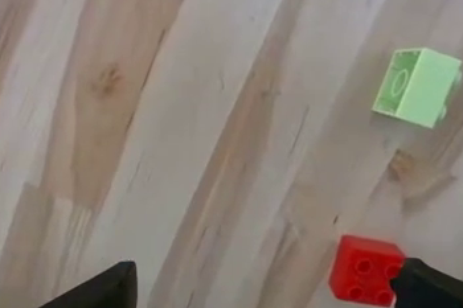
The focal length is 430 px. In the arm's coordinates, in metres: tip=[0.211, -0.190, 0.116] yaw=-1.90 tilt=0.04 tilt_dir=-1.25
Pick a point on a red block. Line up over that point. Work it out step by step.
Red block: pixel (367, 271)
Going straight down, the gripper lands at: (235, 163)
Offset right in the picture ≈ 0.068 m
Offset up in the picture ≈ -0.055 m
Picture right, in the arm's axes = (cos(yaw), sin(yaw)) = (cos(-1.90), sin(-1.90)) = (-0.323, -0.946)
Picture up, in the arm's axes = (-sin(yaw), cos(yaw)) = (0.946, -0.323)
Move = offset right × picture right + offset up × picture up = 0.068 × (-0.323, -0.946) + (-0.055) × (0.946, -0.323) = (-0.074, -0.047) m
Goal = tip + move = (0.211, -0.190) + (-0.074, -0.047) = (0.137, -0.237) m
Distance to move = √((-0.074)² + (-0.047)²) = 0.088 m
Lined up before moving (within 0.02 m)? 0.088 ≥ 0.02, so no
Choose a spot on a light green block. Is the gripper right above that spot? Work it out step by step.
Light green block: pixel (417, 86)
Going straight down, the gripper lands at: (235, 163)
Offset right in the picture ≈ 0.079 m
Offset up in the picture ≈ 0.042 m
Picture right, in the arm's axes = (cos(yaw), sin(yaw)) = (cos(-1.90), sin(-1.90)) = (-0.323, -0.946)
Picture up, in the arm's axes = (-sin(yaw), cos(yaw)) = (0.946, -0.323)
Move = offset right × picture right + offset up × picture up = 0.079 × (-0.323, -0.946) + 0.042 × (0.946, -0.323) = (0.014, -0.088) m
Goal = tip + move = (0.211, -0.190) + (0.014, -0.088) = (0.225, -0.278) m
Distance to move = √(0.014² + (-0.088)²) = 0.089 m
Lined up (within 0.02 m)? 0.089 ≥ 0.02, so no
